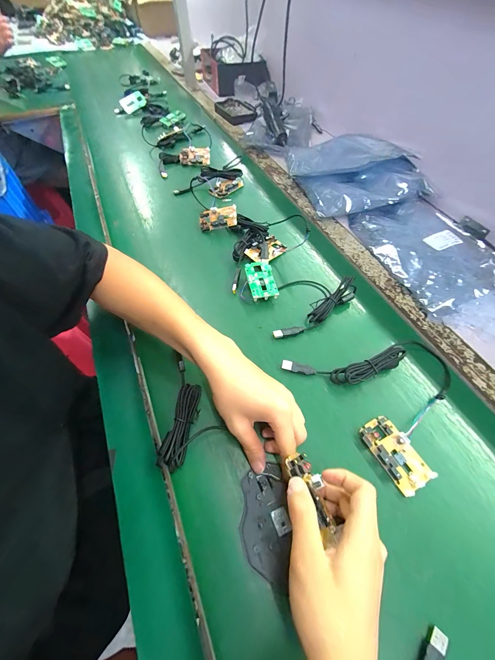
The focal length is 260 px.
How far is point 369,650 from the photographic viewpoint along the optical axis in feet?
0.548

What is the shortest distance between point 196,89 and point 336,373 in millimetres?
1318

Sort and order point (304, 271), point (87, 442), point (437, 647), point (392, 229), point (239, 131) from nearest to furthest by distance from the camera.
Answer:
point (437, 647) < point (87, 442) < point (304, 271) < point (392, 229) < point (239, 131)

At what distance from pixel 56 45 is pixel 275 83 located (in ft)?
5.214

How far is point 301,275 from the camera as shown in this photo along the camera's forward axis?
18.64 inches

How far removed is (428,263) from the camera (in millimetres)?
460

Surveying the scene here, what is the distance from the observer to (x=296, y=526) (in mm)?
209

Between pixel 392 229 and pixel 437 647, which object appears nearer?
pixel 437 647

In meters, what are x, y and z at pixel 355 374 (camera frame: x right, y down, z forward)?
(0.144, 0.059, 0.349)

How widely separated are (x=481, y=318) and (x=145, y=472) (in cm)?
53.2

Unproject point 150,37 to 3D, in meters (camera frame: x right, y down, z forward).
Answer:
(-0.666, -2.006, 1.782)

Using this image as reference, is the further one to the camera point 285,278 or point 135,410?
point 285,278

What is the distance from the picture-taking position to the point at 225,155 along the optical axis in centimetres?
83.1

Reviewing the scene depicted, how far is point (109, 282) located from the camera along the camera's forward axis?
12.69 inches

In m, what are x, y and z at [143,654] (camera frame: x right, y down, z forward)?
(-0.086, 0.268, 0.214)

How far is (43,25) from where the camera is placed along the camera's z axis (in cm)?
167.9

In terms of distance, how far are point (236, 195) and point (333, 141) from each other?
293 millimetres

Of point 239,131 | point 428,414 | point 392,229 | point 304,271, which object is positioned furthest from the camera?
point 239,131

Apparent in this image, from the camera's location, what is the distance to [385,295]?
450mm

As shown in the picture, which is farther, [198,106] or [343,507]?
[198,106]

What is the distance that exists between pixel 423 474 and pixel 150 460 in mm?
311

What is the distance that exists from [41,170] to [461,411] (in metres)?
1.865

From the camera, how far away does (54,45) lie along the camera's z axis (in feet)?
5.204
